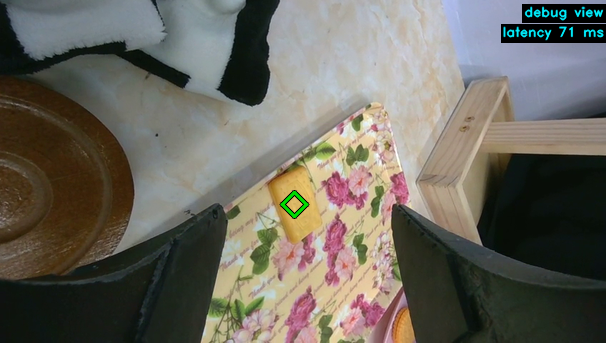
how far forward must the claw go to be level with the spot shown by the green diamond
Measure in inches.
2.3 inches
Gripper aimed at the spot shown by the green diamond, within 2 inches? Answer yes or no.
no
